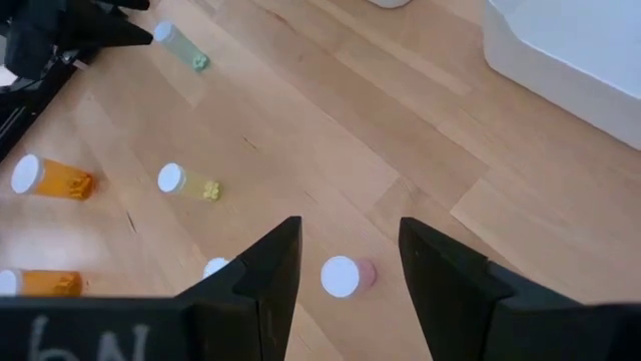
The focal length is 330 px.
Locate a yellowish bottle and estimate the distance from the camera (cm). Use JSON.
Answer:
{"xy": [185, 183], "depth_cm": 28.9}

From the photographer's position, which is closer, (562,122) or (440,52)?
(562,122)

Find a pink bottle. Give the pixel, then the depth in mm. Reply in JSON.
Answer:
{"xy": [345, 276], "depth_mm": 209}

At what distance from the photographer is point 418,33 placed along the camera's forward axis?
0.30 m

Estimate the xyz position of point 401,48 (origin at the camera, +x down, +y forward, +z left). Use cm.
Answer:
(-12.3, 30.3, -7.9)

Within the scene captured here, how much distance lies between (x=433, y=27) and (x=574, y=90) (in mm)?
134

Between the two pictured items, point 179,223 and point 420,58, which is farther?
point 179,223

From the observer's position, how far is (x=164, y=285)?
0.34 meters

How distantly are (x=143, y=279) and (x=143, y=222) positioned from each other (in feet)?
0.21

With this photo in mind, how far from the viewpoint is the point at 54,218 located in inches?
16.84

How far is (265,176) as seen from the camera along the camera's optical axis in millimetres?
323

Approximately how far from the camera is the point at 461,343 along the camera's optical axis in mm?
70

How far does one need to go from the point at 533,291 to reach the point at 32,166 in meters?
0.47

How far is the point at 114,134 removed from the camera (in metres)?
0.42

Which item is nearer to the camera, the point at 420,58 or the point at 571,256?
the point at 571,256

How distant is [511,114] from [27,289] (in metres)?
0.49

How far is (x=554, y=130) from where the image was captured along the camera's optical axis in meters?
0.24

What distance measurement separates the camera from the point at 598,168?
225 mm

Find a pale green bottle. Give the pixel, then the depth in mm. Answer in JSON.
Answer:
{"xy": [179, 42], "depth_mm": 357}

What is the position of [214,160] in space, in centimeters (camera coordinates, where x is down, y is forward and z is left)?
(-2.0, 35.1, 11.1)
